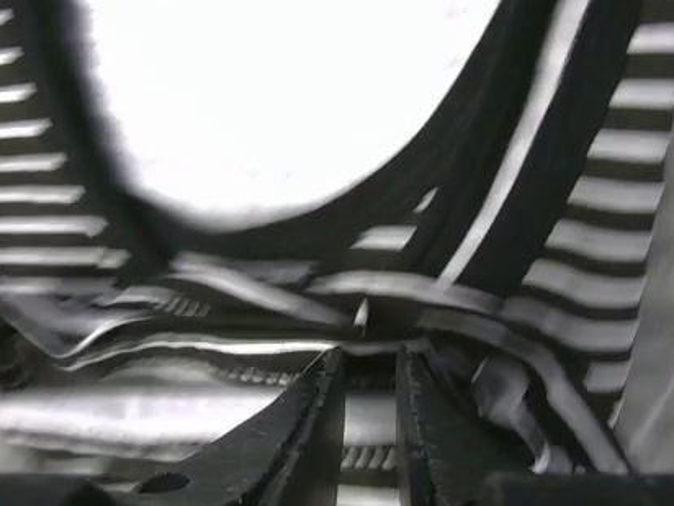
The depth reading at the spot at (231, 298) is 177 millimeters.
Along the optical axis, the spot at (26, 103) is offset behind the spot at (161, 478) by 114 millimeters.
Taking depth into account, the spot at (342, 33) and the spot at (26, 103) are 101 millimeters apart.
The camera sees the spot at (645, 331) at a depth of 135 millimeters.
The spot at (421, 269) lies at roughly 151 millimeters from the camera.
